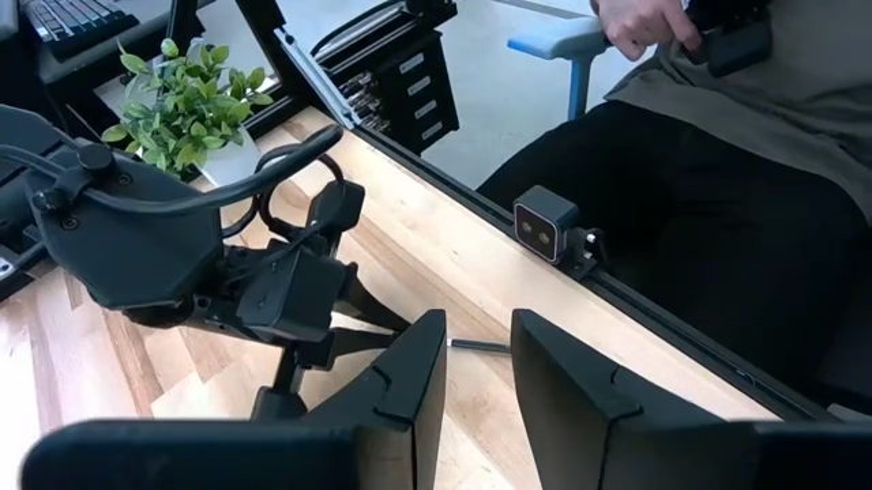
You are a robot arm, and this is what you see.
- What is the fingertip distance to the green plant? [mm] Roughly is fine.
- approx. 433 mm
